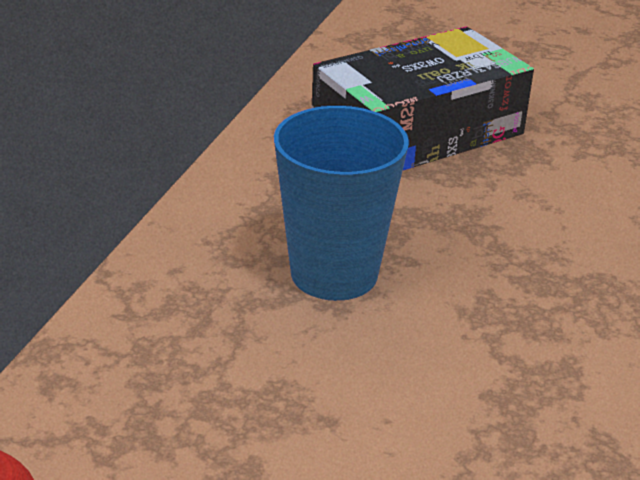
the cup breadth:
0.076 m.
less depth (the box vs the cup):
The cup.
the cup length estimate:
0.132 m.
